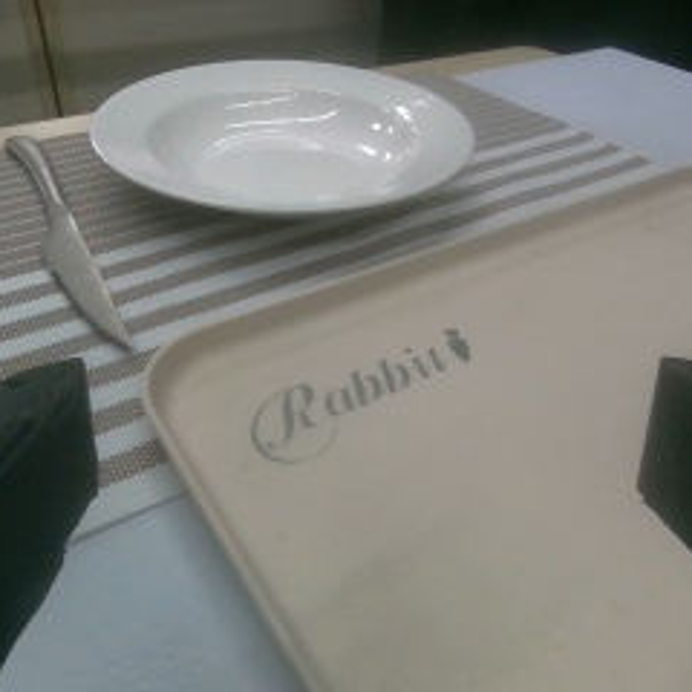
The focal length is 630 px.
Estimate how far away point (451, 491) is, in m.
0.201
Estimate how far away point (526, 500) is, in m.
0.200
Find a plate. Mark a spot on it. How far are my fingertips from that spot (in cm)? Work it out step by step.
Where the fingertips would meet: at (359, 387), depth ≈ 11.4 cm
Plate: at (278, 136), depth ≈ 39.9 cm
Ahead = object depth - fingertip depth = 39.9 - 11.4 = 28.5 cm
Right of the fingertips ≈ -2.7 cm
Down from the fingertips ≈ -14.1 cm
Total distance = √(ahead² + right² + down²) = √(28.5² + (-2.7)² + (-14.1)²) = 31.9 cm
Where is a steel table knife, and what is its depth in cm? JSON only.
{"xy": [64, 252], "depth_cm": 29.7}
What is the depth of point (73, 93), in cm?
138.7
